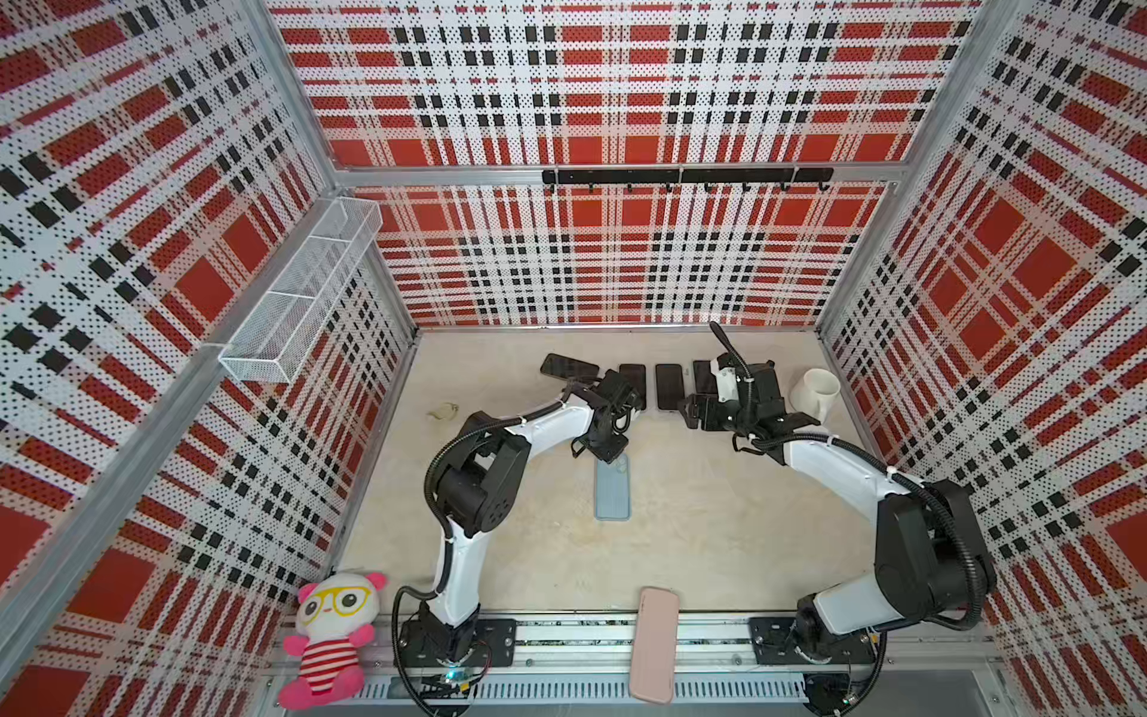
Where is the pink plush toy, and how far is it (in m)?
(338, 612), 0.717 m
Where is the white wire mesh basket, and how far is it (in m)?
(290, 317), 0.728 m
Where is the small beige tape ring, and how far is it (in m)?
(448, 410), 1.045 m
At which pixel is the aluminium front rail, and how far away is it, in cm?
(560, 656), 74.0 cm
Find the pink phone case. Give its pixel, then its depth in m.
(657, 619), 0.759 m
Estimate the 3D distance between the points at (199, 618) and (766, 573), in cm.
90.6
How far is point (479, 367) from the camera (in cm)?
114.3
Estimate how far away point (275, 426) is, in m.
0.77
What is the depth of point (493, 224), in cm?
102.6
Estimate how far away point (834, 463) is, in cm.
55.3
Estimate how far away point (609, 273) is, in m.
1.16
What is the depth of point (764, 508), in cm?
90.4
